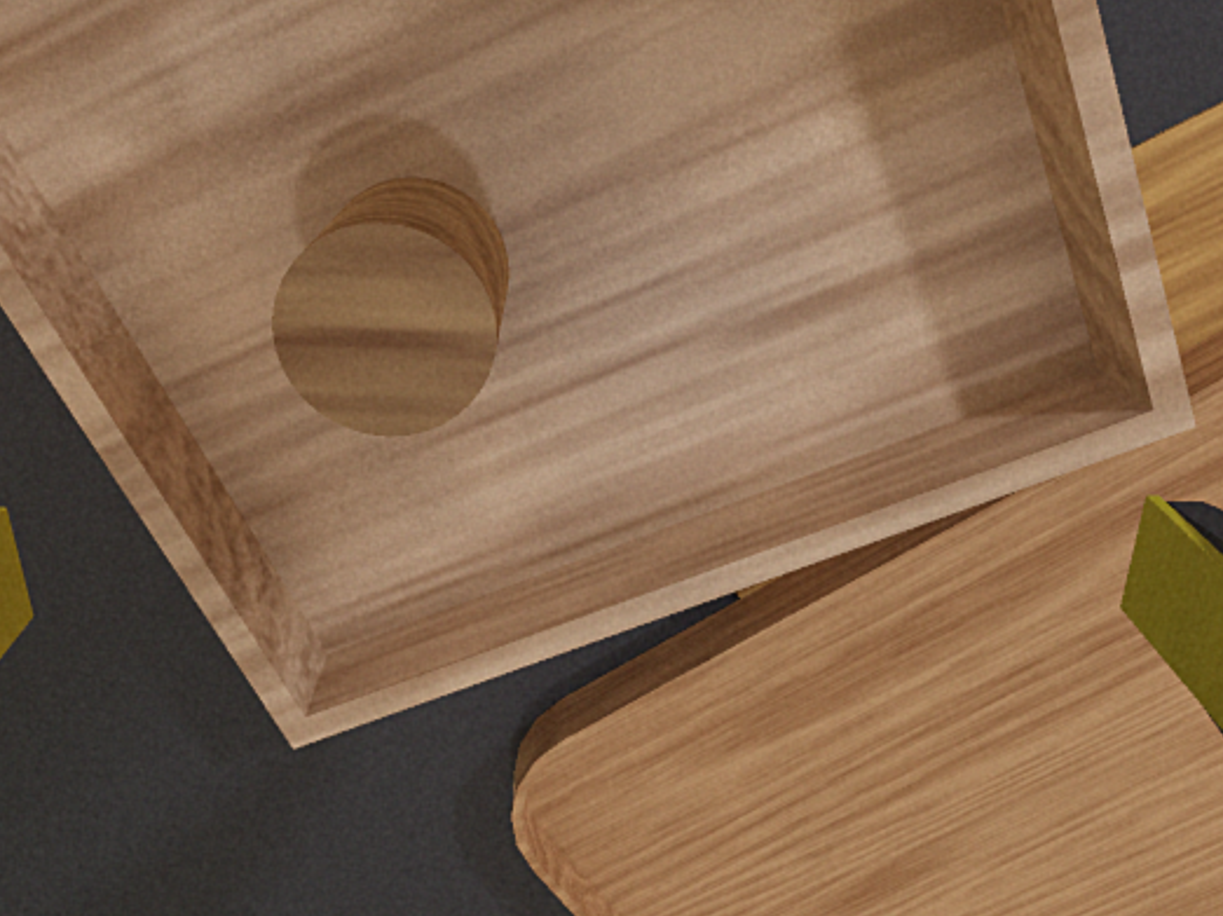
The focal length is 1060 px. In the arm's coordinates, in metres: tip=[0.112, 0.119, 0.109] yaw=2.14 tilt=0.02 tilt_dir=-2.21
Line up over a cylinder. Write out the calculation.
Cylinder: at (394, 308)
Where the gripper would land: (570, 277)
Gap right in the image ≈ -0.026 m
Gap up in the image ≈ 0.006 m (as if seen from straight overhead; perspective puts the point's pixel below the landing spot)
Image right, in the arm's axes = (cos(yaw), sin(yaw)) = (cos(2.14), sin(2.14)) = (-0.539, 0.842)
Image up, in the arm's axes = (-sin(yaw), cos(yaw)) = (-0.842, -0.539)
Move = gap right * image right + gap up * image up = -0.026 * (-0.539, 0.842) + 0.006 * (-0.842, -0.539) = (0.009, -0.025) m
New position = tip + move = (0.112, 0.119) + (0.009, -0.025) = (0.121, 0.094) m
Length of the move = sqrt(0.009^2 + (-0.025)^2) = 0.027 m
Already lined up (within 0.02 m)? 0.027 >= 0.02, so no
